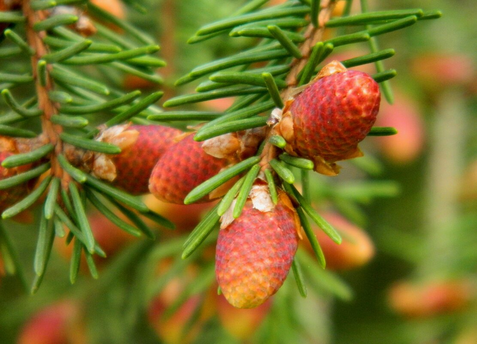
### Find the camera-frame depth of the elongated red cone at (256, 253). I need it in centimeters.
about 13.0 cm

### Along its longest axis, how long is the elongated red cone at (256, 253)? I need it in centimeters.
about 1.9 cm

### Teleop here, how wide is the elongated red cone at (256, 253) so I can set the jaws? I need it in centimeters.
about 1.2 cm

